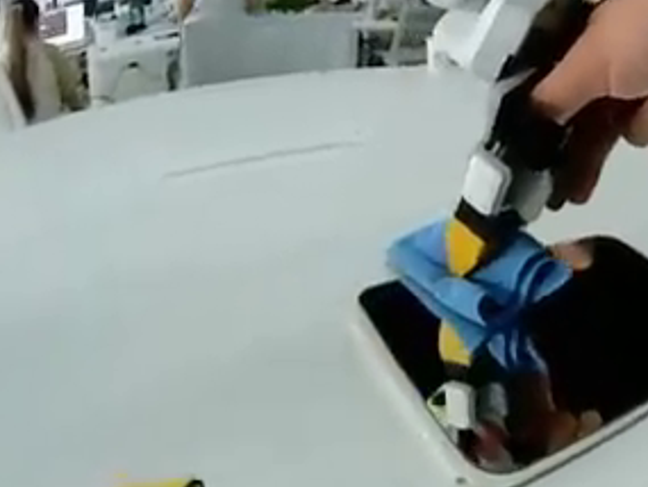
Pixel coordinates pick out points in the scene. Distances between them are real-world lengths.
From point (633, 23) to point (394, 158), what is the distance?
50.2cm

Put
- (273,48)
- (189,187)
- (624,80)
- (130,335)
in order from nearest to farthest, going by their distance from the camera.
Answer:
(624,80), (130,335), (189,187), (273,48)

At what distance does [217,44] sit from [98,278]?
1164 mm

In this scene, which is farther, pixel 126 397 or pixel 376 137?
pixel 376 137

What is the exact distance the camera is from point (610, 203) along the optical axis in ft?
1.608

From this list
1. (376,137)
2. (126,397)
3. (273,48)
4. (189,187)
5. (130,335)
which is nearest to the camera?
(126,397)

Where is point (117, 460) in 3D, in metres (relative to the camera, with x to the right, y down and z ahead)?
(-0.123, 0.111, 0.230)

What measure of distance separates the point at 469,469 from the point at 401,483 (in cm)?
3.3

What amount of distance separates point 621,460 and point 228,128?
2.664 feet

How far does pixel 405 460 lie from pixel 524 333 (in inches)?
4.32

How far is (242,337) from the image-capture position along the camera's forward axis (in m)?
0.320

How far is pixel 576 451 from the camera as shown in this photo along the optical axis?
0.198 meters

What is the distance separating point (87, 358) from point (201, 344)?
0.300ft

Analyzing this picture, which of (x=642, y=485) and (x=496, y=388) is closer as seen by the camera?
(x=642, y=485)

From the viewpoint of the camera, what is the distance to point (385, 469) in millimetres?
212

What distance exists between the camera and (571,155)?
223 mm

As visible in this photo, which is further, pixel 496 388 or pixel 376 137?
pixel 376 137

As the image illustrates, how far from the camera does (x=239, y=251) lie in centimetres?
43.6

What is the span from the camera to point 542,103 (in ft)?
0.672

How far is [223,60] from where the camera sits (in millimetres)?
1387

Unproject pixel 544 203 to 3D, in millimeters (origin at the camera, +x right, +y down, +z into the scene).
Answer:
(115, -23, 235)

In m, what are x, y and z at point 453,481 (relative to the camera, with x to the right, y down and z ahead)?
(0.056, 0.111, 0.200)

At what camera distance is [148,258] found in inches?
17.40
